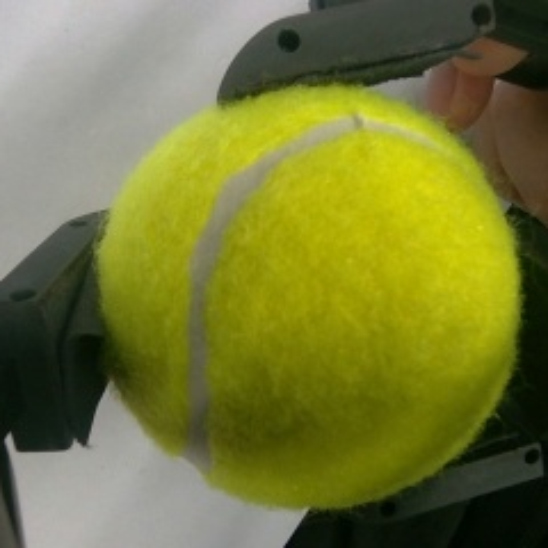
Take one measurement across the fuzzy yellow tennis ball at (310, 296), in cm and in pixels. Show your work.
Actual size ≈ 5.2 cm
Opposite edges: (283, 92), (338, 504)
Size in the image = √((338 − 283)² + (504 − 92)²) = 416 px
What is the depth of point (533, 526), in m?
0.273
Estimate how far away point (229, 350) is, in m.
0.053
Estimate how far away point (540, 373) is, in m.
0.081
